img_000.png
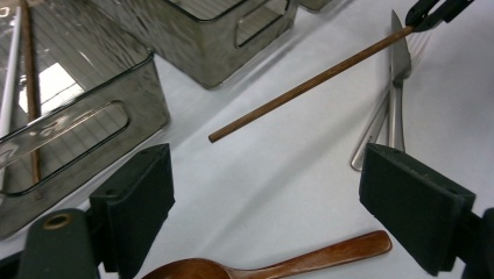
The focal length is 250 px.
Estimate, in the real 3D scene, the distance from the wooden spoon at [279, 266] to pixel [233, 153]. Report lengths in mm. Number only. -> 93
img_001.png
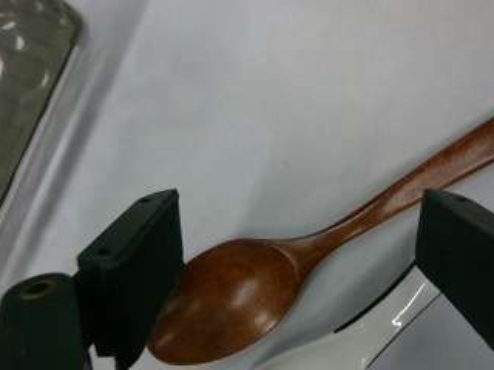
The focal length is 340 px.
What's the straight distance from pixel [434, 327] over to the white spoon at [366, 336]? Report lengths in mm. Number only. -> 29
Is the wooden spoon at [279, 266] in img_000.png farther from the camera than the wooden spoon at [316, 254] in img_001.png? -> yes
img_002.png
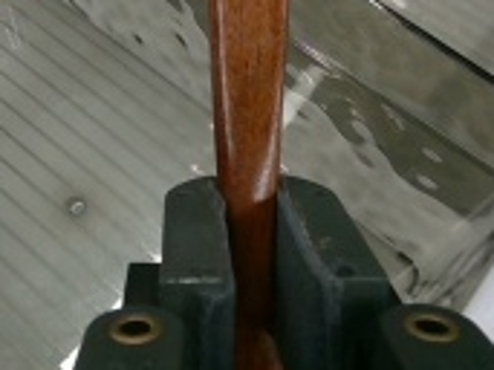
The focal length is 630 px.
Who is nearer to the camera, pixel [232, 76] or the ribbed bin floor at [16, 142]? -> pixel [232, 76]
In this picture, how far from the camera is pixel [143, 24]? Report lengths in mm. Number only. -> 274
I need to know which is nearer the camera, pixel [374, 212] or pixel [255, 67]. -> pixel [255, 67]
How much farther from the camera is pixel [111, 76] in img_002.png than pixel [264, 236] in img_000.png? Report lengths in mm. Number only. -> 102
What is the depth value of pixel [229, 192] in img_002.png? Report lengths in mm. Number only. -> 95
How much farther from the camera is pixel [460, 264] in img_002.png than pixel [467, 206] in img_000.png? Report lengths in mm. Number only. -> 161
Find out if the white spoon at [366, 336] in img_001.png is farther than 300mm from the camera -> no
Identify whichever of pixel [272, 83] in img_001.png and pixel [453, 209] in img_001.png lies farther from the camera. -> pixel [272, 83] in img_001.png
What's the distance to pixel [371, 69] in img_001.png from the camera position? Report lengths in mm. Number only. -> 134
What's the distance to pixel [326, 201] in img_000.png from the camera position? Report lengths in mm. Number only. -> 200
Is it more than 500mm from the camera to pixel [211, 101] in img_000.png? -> no
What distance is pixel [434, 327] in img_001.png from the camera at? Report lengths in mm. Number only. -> 129
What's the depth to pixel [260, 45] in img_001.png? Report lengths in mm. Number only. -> 142
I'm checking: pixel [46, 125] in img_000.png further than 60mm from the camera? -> yes
